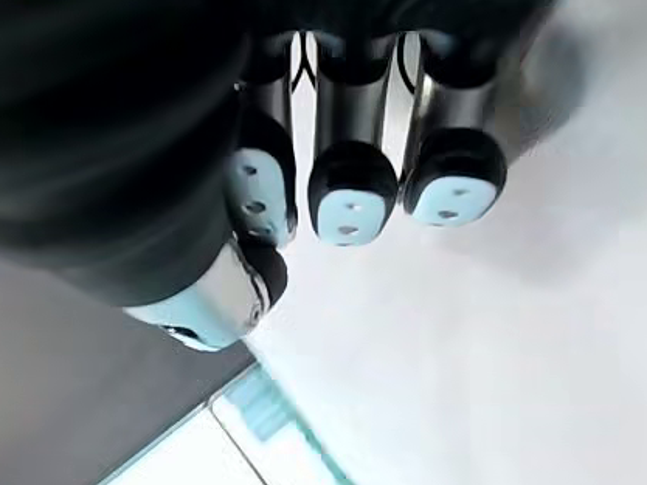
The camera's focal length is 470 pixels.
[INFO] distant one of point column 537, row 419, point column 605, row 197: point column 537, row 419
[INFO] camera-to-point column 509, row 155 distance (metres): 0.14
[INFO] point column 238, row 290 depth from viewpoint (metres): 0.11
